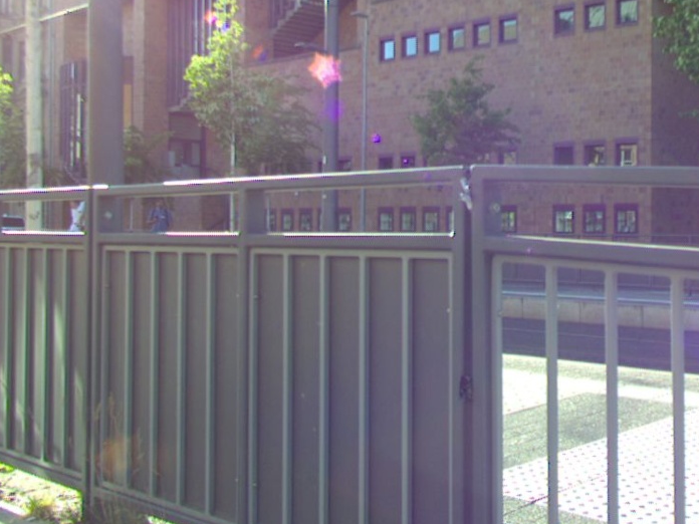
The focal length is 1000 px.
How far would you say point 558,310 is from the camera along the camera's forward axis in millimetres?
13698

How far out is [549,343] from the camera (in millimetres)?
11589

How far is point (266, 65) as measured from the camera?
143 ft

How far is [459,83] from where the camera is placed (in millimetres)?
30465

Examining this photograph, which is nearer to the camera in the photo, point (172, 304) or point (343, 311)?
point (343, 311)

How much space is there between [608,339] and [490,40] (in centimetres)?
2353

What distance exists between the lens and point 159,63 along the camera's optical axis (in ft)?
169

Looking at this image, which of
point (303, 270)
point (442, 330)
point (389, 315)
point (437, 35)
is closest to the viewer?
point (442, 330)

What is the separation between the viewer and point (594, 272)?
54.8 ft

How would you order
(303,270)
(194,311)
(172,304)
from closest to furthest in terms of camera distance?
(194,311) → (172,304) → (303,270)

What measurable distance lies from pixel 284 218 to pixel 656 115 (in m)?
29.2

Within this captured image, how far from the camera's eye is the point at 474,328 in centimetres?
1367

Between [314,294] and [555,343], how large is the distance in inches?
262

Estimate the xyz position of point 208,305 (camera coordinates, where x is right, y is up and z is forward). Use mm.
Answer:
(-2350, -714, 17683)

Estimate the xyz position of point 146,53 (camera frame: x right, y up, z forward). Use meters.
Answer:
(-9.99, 10.17, 51.17)

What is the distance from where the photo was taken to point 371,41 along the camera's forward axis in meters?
38.5

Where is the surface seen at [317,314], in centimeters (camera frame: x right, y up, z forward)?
(-46, -80, 1626)

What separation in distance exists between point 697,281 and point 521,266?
137 inches

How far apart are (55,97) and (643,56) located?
1496 inches

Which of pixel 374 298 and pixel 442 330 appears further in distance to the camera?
pixel 374 298

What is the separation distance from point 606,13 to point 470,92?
16.3 feet

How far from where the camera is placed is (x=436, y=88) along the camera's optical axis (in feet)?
118

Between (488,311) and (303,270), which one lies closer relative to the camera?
(488,311)
